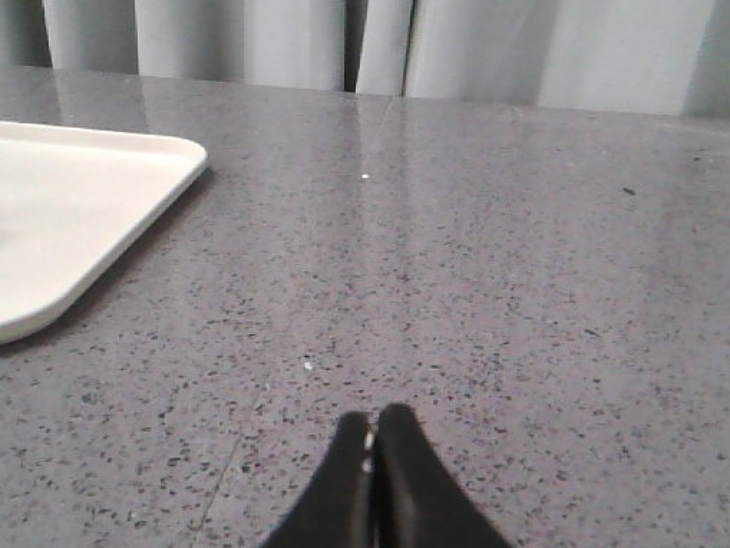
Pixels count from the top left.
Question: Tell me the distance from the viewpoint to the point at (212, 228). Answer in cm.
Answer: 36.3 centimeters

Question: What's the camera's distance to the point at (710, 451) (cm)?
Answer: 23.0 centimeters

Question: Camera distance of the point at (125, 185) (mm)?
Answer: 401 millimeters

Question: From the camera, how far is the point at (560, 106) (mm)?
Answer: 634 millimeters

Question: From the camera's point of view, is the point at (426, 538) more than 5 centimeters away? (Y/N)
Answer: Y

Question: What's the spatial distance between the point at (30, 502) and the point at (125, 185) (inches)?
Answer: 9.2 inches

